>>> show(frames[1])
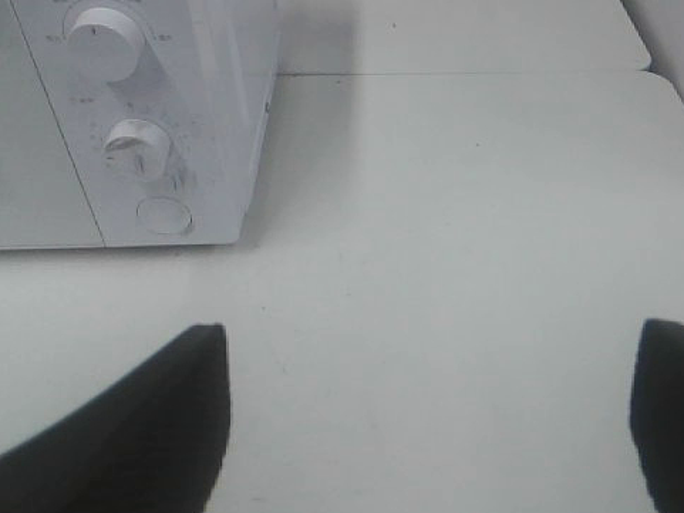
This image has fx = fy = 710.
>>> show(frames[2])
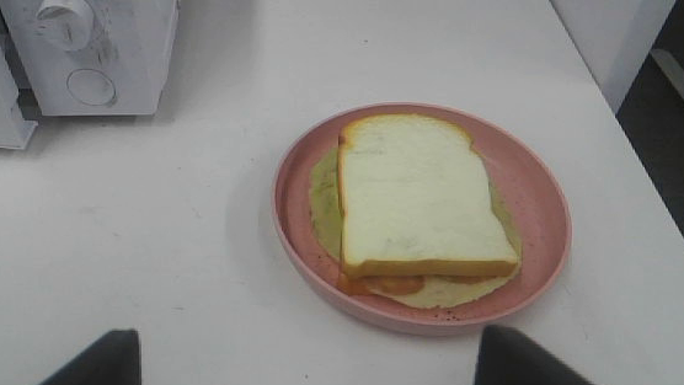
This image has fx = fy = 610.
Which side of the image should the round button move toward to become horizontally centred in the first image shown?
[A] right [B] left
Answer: [A]
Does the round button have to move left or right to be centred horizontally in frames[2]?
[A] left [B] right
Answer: [B]
